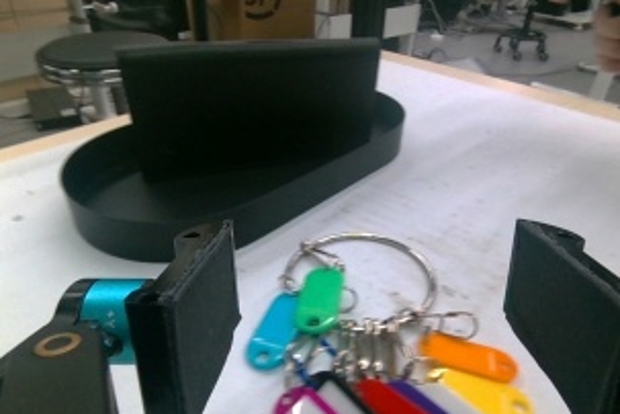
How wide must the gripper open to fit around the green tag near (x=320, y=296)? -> 2.0cm
